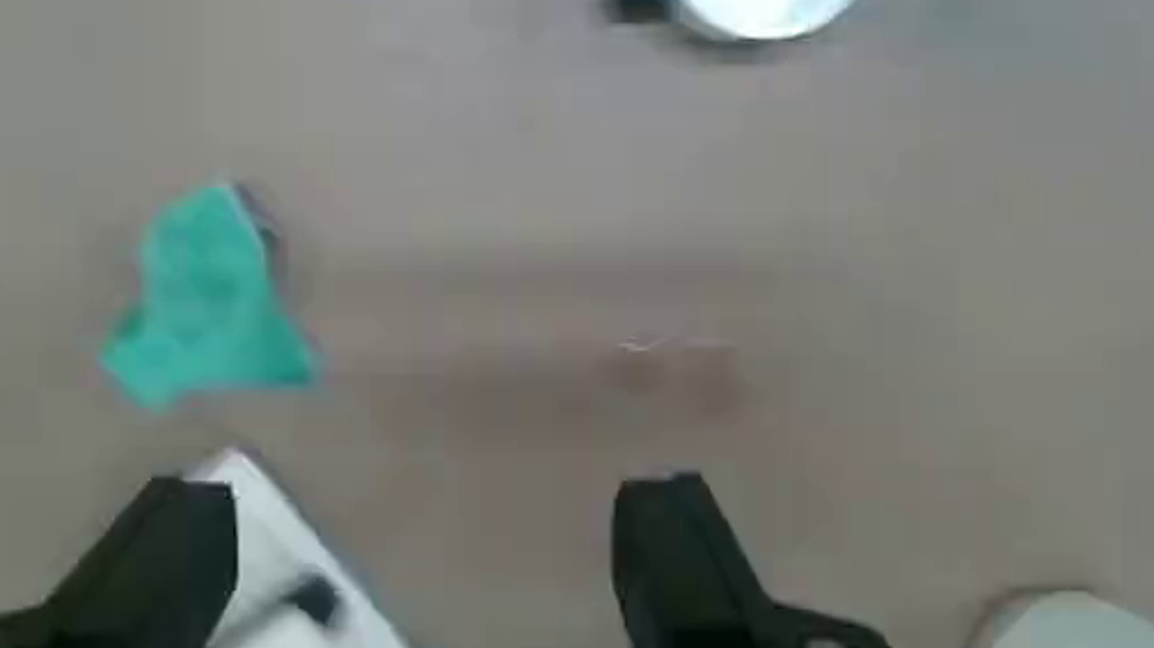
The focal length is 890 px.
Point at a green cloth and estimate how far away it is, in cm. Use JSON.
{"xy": [209, 326], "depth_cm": 52.8}
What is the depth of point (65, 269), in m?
0.564
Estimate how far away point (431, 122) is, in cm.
54.5
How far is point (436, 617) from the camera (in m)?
0.587
